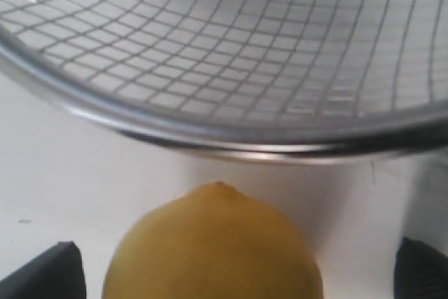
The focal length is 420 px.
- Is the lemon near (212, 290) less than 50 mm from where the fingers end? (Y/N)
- Y.
